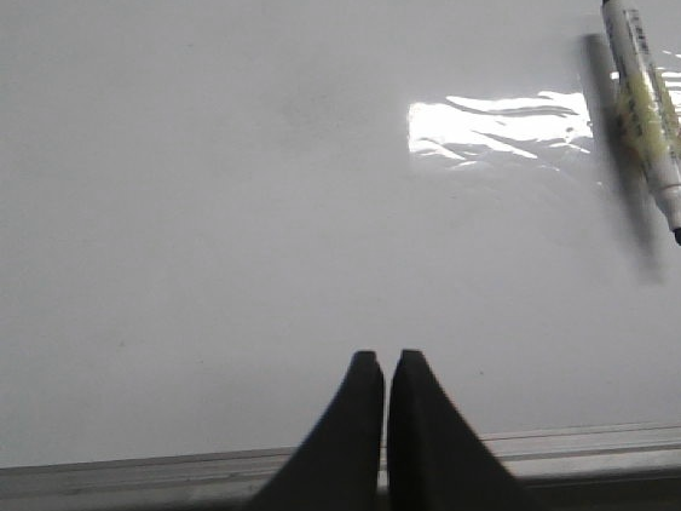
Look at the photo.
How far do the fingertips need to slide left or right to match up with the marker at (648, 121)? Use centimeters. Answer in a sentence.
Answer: Centering the tool tip on the marker at (648, 121) calls for a sideways translation of 11.7 centimetres to the right.
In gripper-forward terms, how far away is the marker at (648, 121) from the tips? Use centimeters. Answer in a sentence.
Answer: Counting only the direction the gripper points, the marker at (648, 121) is ahead of the jaw tips by 16.3 centimetres.
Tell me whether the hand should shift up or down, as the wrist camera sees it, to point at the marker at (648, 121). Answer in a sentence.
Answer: For pointing at the marker at (648, 121), the required shift in the wrist image is up.
